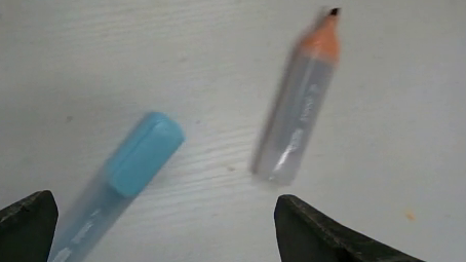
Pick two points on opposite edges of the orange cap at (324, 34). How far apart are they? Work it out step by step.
Real size ≈ 2.8 cm
Endpoints: (317, 58), (332, 11)
Apparent size = √((332 - 317)² + (58 - 11)²) = 49 px
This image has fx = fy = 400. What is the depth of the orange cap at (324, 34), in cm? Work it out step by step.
Depth = focal length × real size / apparent size = 400 × 2.8 / 49 = 22.9 cm
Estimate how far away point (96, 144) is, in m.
0.213
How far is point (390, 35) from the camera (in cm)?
24.2
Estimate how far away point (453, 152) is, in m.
0.271
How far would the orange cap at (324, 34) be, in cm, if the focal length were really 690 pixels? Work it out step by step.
Depth = focal length × real size / apparent size = 690 × 2.8 / 49 = 39.4 cm
